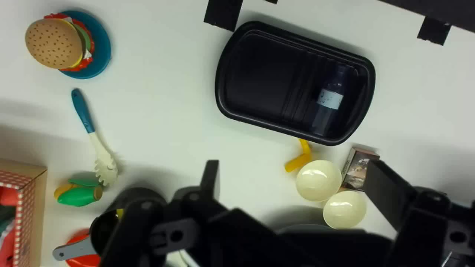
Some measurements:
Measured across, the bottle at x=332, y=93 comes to 3.6 centimeters.
